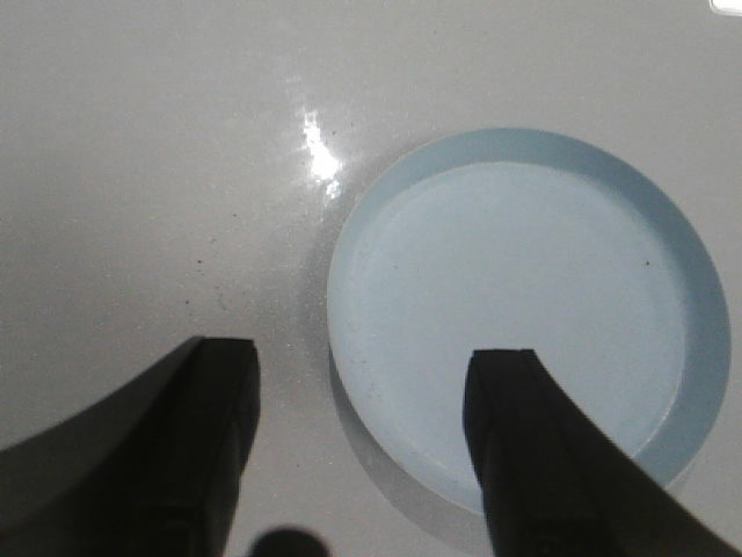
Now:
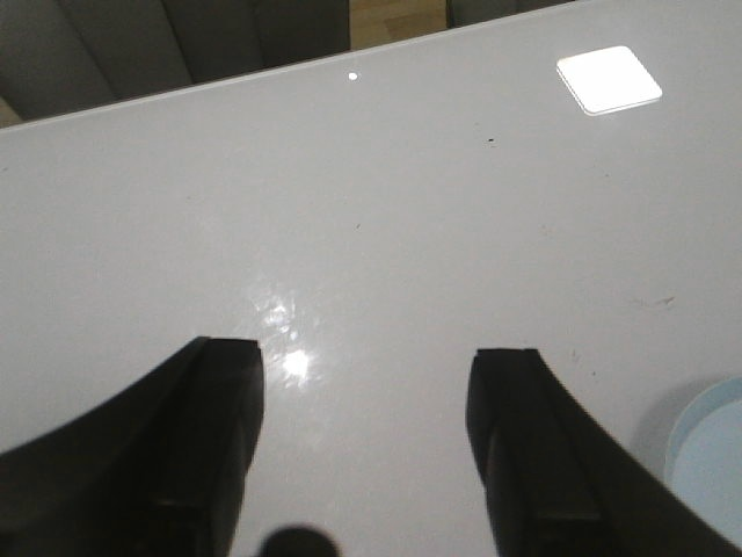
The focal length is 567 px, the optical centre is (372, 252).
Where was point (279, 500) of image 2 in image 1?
[407, 137]
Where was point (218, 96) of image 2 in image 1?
out of view
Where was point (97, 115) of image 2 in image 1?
out of view
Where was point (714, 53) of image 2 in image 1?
out of view
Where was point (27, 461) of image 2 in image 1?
on the gripper
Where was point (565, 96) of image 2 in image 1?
out of view
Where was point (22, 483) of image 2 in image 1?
on the gripper
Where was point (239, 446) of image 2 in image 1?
on the gripper
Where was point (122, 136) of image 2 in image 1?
out of view
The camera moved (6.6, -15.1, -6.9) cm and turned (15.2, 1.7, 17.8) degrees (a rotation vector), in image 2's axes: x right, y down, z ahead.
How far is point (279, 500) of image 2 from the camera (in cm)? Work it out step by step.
In image 1: (407, 137)
Lens distortion: small
Without the rotation = (407, 137) rotated by (-15.2, -1.7, -17.8) degrees = (377, 284)
Shift in y = 284 - 500 = -216 px
Pixels from centre = 284 - 252 = 32 px
Depth = (focal length × move down - pixels from centre × move ahead) / shift = (567 × (-15.1) - 32 × (-6.9)) / (-216) = (-8561.7 - (-220.8)) / (-216) = -8340.9 / (-216) = 38.6 cm
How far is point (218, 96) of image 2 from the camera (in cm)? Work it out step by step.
In image 1: out of view, so can't triangulate
Depth ≈ 65.0 cm
